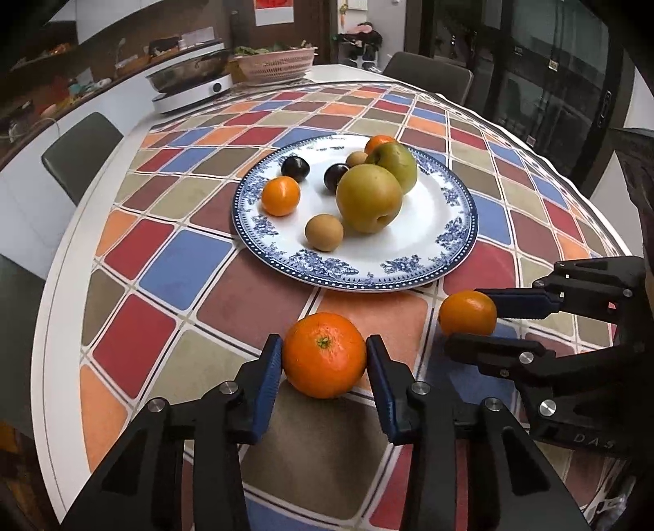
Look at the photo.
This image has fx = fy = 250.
> Estimate the distance that separates point x=416, y=316 and point x=289, y=242.
[A] 25 mm [B] 100 mm [C] 12 mm [D] 50 mm
[B] 100 mm
> What distance is point x=448, y=235 from the camera at?
[A] 822 mm [B] 295 mm [C] 492 mm [D] 176 mm
[D] 176 mm
> Where along the depth axis is point x=351, y=406, counting from the camera?
[A] 121 mm [B] 61 mm
[A] 121 mm
